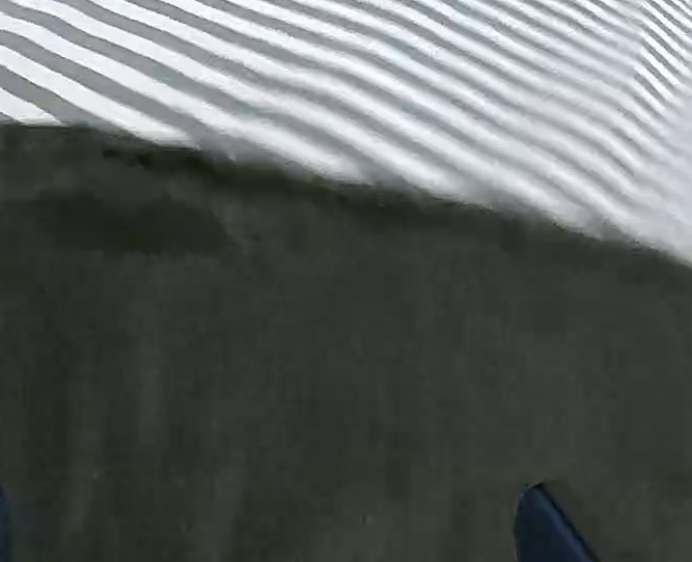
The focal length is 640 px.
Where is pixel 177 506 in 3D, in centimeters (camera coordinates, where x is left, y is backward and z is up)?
(4.2, -15.1, -5.7)

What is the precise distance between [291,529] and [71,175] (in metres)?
0.129

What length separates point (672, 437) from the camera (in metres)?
0.190

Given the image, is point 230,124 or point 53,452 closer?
point 53,452

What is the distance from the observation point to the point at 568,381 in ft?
0.633

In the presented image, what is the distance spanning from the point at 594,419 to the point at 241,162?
14.2 centimetres

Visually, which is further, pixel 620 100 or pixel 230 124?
pixel 620 100

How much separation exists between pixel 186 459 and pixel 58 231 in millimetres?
82

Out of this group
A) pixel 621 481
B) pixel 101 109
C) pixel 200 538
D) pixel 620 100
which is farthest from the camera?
pixel 620 100

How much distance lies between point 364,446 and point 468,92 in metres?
0.155

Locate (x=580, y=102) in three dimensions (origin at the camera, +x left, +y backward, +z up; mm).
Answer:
(-107, -267, 80)

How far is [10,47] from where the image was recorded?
0.744ft

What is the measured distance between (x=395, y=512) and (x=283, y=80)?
163mm

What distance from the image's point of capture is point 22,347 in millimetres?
162

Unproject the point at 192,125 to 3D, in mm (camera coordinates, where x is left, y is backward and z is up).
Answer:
(54, -219, 56)

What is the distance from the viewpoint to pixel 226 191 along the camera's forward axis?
7.91 inches

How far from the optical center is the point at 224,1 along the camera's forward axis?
0.259 meters

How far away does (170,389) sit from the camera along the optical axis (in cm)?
16.6

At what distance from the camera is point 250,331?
18.0 cm

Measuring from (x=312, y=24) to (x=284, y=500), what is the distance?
19.5cm

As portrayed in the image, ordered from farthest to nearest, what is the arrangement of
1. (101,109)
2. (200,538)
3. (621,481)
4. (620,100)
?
(620,100)
(101,109)
(621,481)
(200,538)

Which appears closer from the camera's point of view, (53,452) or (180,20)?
(53,452)

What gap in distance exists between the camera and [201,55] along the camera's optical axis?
0.238m
